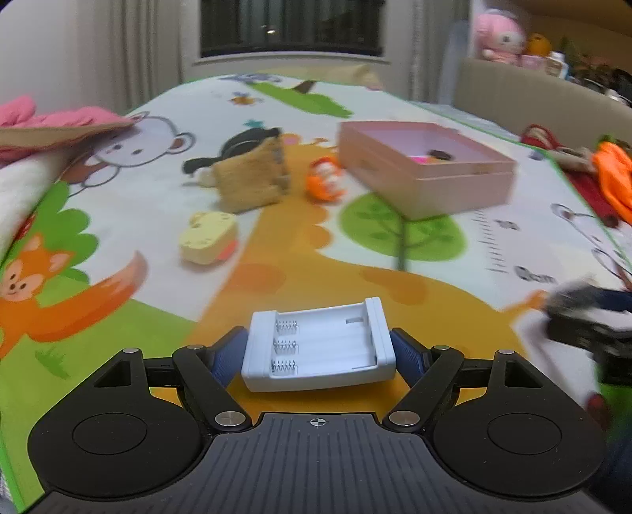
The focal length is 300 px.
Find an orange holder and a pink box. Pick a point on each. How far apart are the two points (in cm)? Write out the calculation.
Orange holder: at (325, 182), depth ≈ 31.7 cm
Pink box: at (427, 169), depth ≈ 28.0 cm
Gap across the image ≈ 10.4 cm
Depth gap = 31.7 - 28.0 = 3.7 cm
Total distance = √(gap across the image² + depth gap²) = √(10.4² + 3.7²) = 11.0 cm
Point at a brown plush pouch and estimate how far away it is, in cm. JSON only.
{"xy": [250, 182], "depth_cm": 30.9}
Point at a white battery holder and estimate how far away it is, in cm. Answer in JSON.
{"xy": [320, 348], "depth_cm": 13.8}
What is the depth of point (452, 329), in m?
0.187
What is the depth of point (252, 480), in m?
0.042
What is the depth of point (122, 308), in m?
0.193
